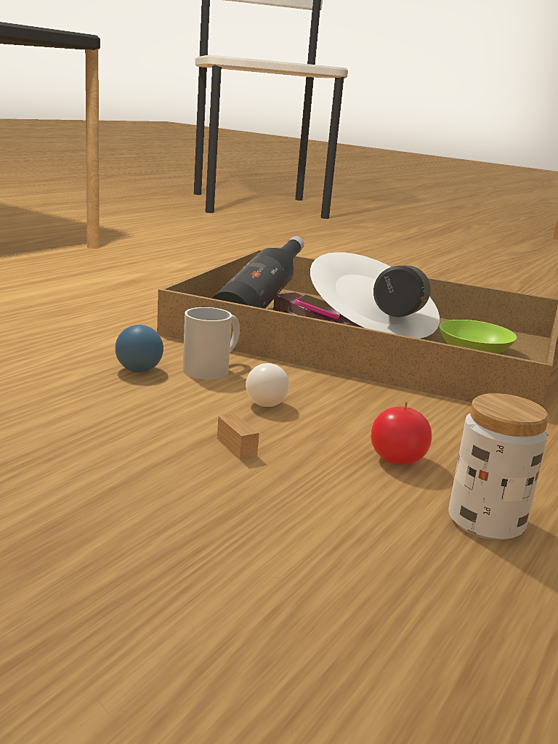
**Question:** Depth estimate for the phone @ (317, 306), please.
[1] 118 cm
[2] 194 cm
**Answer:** [1] 118 cm

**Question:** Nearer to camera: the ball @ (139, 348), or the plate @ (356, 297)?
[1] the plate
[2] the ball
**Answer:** [2] the ball

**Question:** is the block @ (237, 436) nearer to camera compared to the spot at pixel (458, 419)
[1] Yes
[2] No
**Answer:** [1] Yes

